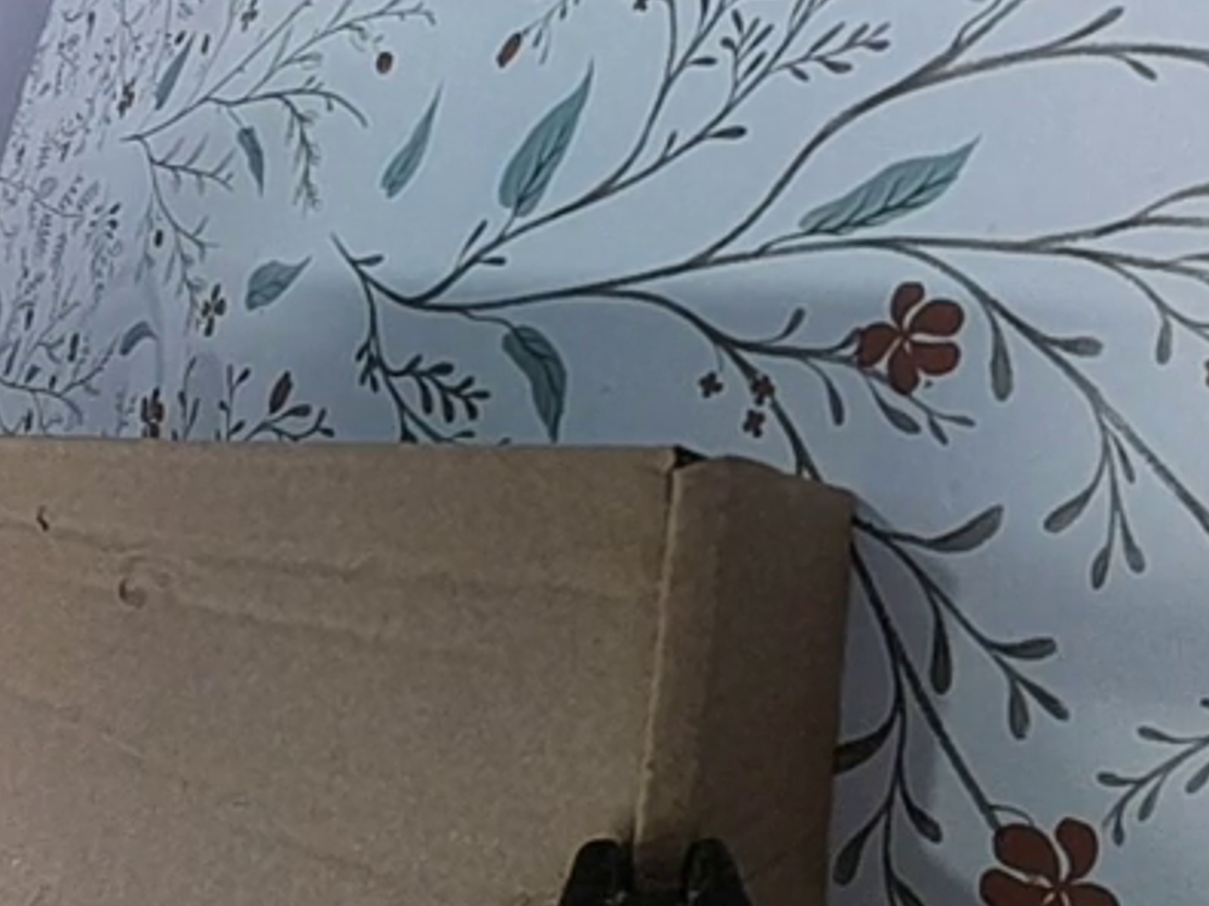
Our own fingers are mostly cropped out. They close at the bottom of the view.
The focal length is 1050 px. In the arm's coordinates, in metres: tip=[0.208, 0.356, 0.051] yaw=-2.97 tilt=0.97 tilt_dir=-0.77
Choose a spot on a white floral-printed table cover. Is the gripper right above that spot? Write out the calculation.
White floral-printed table cover: at (999, 74)
Going straight down, the gripper lands at: (874, 817)
Error right in the image: about 0.029 m
Error up in the image: about 0.097 m
Image right, in the arm's axes = (cos(yaw), sin(yaw)) = (cos(-2.97), sin(-2.97)) = (-0.985, -0.171)
Image up, in the arm's axes = (-sin(yaw), cos(yaw)) = (0.171, -0.985)
Move = error right * image right + error up * image up = 0.029 * (-0.985, -0.171) + 0.097 * (0.171, -0.985) = (-0.012, -0.101) m
Target = tip + move = (0.208, 0.356) + (-0.012, -0.101) = (0.196, 0.255) m
Length of the move = sqrt((-0.012)^2 + (-0.101)^2) = 0.102 m
Lined up (within 0.02 m)? 0.102 >= 0.02, so no
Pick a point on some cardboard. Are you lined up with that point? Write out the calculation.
Cardboard: at (301, 717)
Going straight down, the gripper lands at: (874, 817)
Error right in the image: about -0.038 m
Error up in the image: about 0.016 m
Image right, in the arm's axes = (cos(yaw), sin(yaw)) = (cos(-2.97), sin(-2.97)) = (-0.985, -0.171)
Image up, in the arm's axes = (-sin(yaw), cos(yaw)) = (0.171, -0.985)
Move = error right * image right + error up * image up = -0.038 * (-0.985, -0.171) + 0.016 * (0.171, -0.985) = (0.040, -0.009) m
Target = tip + move = (0.208, 0.356) + (0.040, -0.009) = (0.248, 0.347) m
Length of the move = sqrt(0.040^2 + (-0.009)^2) = 0.041 m
Lined up (within 0.02 m)? 0.041 >= 0.02, so no
